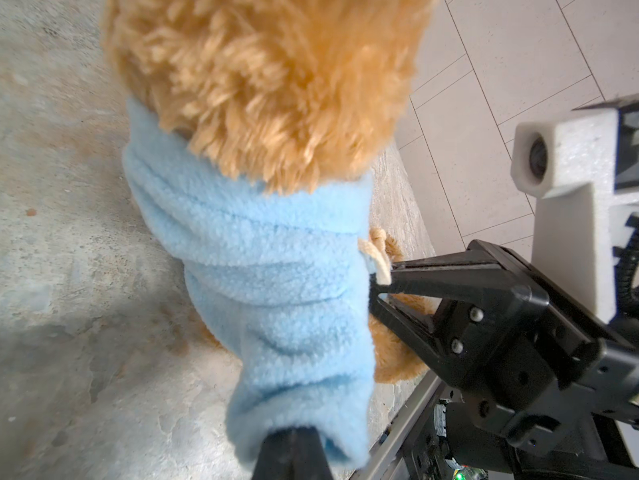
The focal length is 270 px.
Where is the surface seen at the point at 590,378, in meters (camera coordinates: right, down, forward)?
(0.106, 0.051, 0.116)

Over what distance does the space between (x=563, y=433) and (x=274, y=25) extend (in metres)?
0.182

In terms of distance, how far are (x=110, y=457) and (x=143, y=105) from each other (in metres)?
0.142

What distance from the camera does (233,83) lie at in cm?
5.8

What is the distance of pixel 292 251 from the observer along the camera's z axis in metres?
0.077

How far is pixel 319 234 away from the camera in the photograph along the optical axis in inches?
3.18

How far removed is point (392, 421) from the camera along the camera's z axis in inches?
11.57

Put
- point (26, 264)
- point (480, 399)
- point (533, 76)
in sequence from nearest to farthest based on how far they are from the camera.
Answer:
point (26, 264), point (480, 399), point (533, 76)

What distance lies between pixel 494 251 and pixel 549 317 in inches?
2.07

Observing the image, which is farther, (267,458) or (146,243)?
(146,243)

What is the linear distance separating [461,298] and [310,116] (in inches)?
4.92

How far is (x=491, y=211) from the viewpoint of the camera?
0.598 metres

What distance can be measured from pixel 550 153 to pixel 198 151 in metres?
0.143

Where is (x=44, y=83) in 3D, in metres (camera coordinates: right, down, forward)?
(-0.153, -0.081, 0.137)

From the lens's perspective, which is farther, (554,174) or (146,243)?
(146,243)

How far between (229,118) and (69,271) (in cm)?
12.5

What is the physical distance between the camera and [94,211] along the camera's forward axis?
0.135 m

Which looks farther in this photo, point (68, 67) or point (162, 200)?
point (68, 67)

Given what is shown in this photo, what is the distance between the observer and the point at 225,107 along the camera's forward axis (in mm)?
60

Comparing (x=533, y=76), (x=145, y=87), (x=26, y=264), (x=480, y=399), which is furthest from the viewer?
(x=533, y=76)

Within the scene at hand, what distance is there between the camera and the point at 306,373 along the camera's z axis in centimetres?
7.9

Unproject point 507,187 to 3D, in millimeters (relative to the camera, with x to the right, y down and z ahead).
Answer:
(367, -95, 585)

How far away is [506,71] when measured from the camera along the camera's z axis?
585mm
